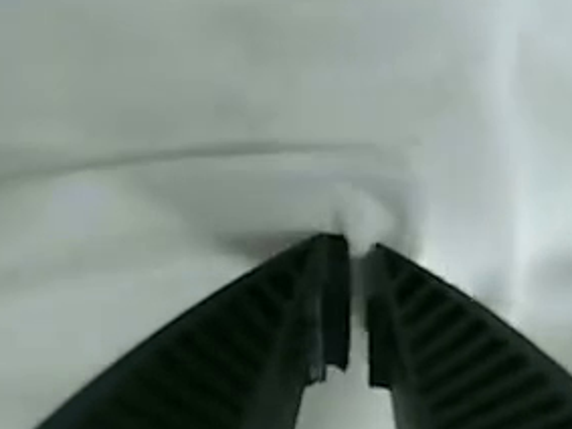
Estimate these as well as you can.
1. how far between the white shirt at (134, 98) and the spot at pixel (19, 3)
~0.8 in
2. How much distance separates the camera from the white shirt at (134, 98)?
~5.0 in
3. Any idea how far the spot at pixel (251, 142) is from the spot at pixel (85, 57)?
~1.0 in
4. How much distance separates the camera from the spot at pixel (275, 359)?
~4.3 in
5. Let me know the depth of the spot at pixel (231, 110).
~5.0 in
